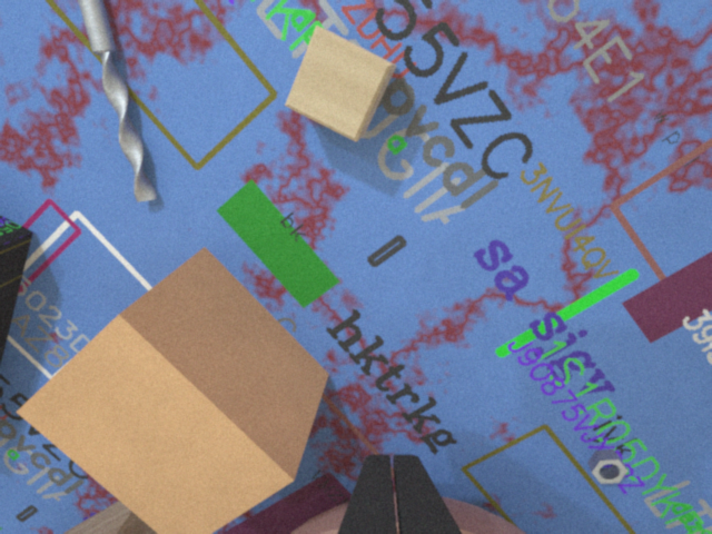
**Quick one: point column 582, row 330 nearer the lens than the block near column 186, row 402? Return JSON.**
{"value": false}

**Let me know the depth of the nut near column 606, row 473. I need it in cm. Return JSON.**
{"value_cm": 17.1}

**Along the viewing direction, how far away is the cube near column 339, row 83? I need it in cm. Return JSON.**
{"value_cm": 12.1}

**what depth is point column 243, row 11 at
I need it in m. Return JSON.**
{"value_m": 0.136}

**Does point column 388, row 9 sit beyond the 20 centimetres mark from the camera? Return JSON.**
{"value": false}

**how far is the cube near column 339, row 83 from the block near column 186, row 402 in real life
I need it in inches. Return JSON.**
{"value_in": 3.4}

